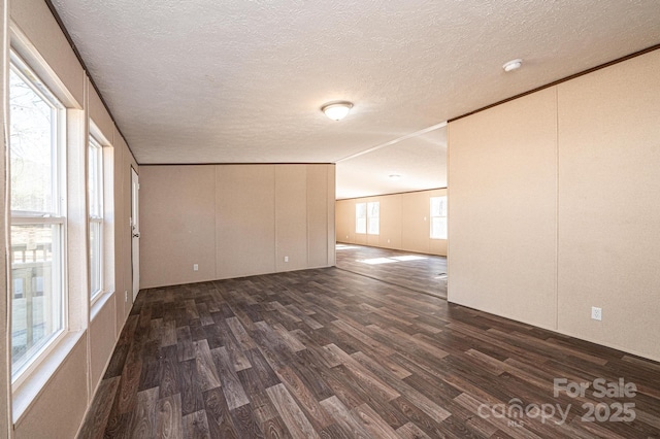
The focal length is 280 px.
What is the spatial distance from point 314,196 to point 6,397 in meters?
5.81

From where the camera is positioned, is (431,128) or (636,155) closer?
(636,155)

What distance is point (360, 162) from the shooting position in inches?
269

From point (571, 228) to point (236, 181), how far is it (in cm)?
540

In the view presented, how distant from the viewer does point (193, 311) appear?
3773 mm

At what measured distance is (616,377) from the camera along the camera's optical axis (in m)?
2.07

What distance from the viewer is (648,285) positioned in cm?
230

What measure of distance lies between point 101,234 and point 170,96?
4.87ft

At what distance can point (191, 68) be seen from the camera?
2.24 meters

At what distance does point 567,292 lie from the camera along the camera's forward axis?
2756 millimetres

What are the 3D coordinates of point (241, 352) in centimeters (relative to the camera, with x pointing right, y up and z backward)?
(-81, -122, -257)

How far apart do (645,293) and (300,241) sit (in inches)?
210

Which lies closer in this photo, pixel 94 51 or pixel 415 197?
pixel 94 51

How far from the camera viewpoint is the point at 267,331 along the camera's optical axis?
10.0 ft

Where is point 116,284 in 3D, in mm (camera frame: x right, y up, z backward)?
(-2184, -668, -2877)

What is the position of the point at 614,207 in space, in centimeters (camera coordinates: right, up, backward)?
(249, 10, -247)

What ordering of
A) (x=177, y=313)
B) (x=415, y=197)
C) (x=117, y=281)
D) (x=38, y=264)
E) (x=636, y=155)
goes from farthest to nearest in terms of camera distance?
1. (x=415, y=197)
2. (x=177, y=313)
3. (x=117, y=281)
4. (x=636, y=155)
5. (x=38, y=264)

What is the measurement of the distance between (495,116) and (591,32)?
1.32 m

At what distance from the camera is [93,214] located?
253 centimetres

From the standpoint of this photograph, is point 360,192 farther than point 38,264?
Yes

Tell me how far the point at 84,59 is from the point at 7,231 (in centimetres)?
166

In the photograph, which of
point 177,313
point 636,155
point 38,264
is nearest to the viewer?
point 38,264

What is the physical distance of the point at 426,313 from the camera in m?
3.50
